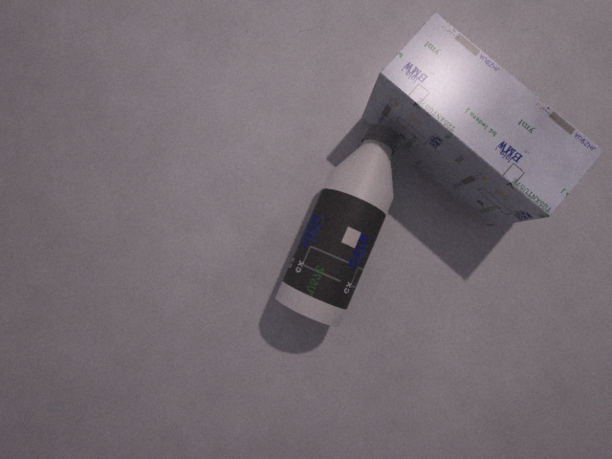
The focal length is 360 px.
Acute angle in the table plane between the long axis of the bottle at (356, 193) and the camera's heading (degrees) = 23
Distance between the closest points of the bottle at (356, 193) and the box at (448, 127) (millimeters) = 5
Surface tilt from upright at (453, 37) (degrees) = 90
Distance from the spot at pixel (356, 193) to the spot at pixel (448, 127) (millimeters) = 79
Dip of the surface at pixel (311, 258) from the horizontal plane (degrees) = 31
